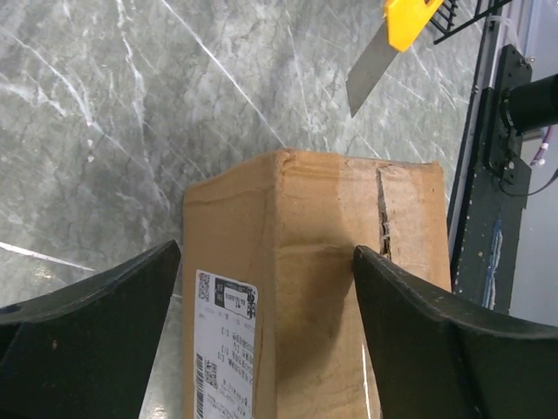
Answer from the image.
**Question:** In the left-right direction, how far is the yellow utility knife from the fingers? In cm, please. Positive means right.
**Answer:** 5.3

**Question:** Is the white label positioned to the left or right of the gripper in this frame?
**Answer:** left

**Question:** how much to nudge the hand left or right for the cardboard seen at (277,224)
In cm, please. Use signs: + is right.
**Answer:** 0.6

